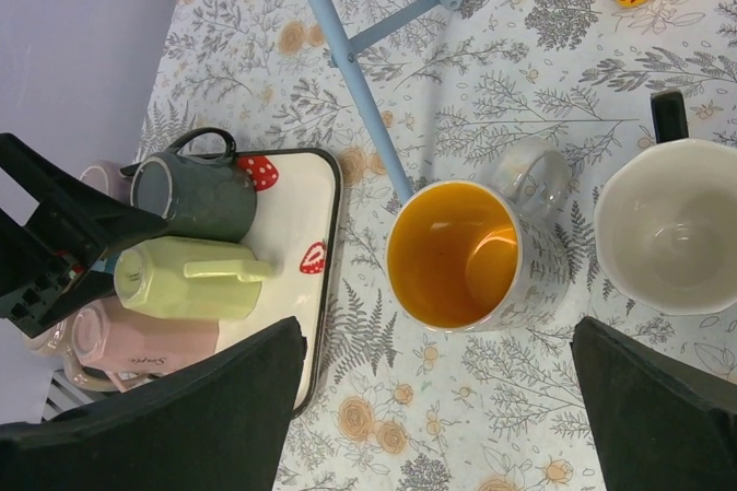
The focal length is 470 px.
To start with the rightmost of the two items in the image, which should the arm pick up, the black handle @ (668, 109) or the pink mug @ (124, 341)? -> the black handle
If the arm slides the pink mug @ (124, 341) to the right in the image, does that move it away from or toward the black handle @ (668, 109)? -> toward
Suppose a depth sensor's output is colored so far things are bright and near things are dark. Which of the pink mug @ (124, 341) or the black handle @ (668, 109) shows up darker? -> the black handle
